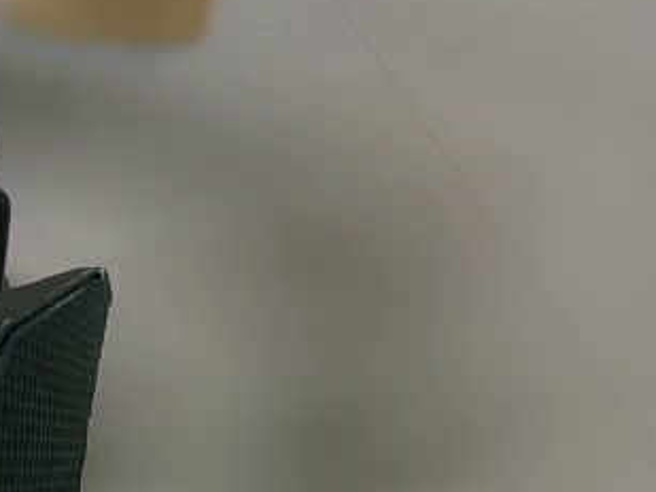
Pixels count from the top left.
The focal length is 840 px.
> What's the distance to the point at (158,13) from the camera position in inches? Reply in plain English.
The depth is 8.5 inches.
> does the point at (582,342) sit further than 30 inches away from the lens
no
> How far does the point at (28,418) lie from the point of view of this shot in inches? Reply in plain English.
I'd estimate 3.0 inches.
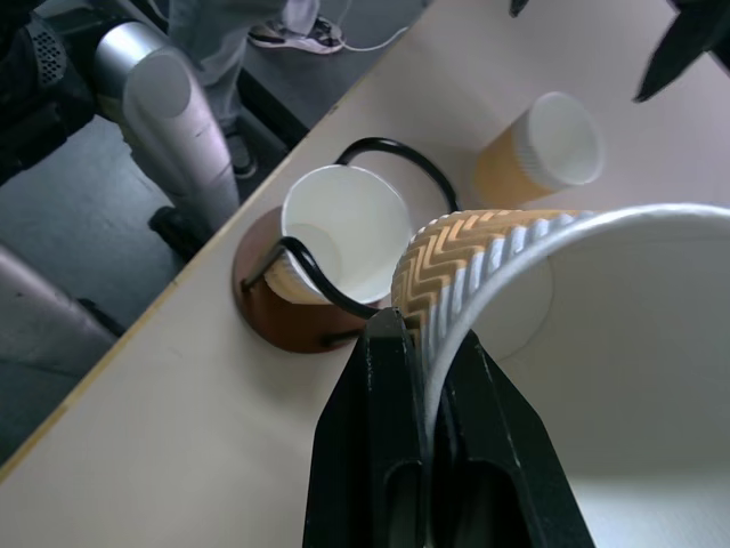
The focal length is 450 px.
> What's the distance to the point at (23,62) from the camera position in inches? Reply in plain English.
The depth is 11.5 inches.
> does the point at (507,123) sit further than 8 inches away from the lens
yes
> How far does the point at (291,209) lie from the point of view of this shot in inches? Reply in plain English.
I'd estimate 9.1 inches.
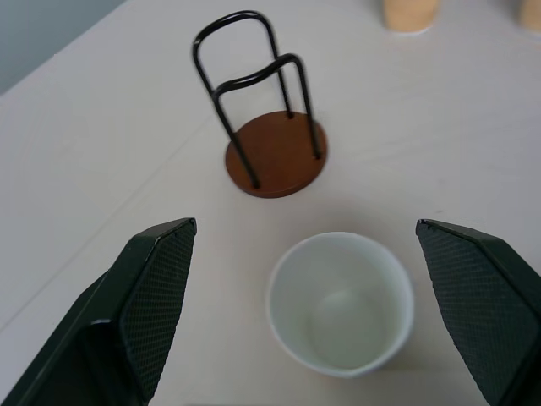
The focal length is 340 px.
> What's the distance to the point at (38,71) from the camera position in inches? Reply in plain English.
The depth is 22.8 inches.
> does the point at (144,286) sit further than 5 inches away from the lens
no
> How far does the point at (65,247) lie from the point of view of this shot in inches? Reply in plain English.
I'd estimate 13.7 inches.
